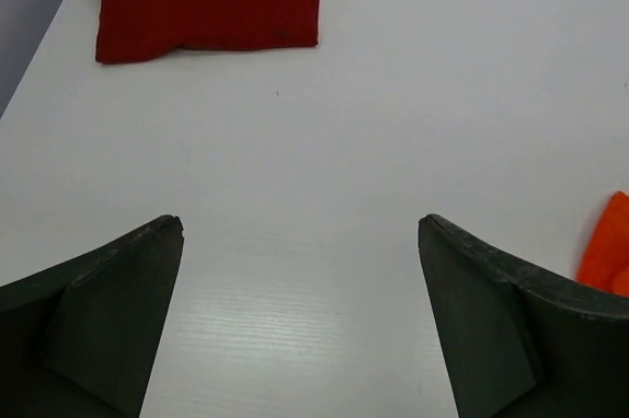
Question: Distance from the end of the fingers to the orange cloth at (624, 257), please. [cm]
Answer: Roughly 33.1 centimetres.

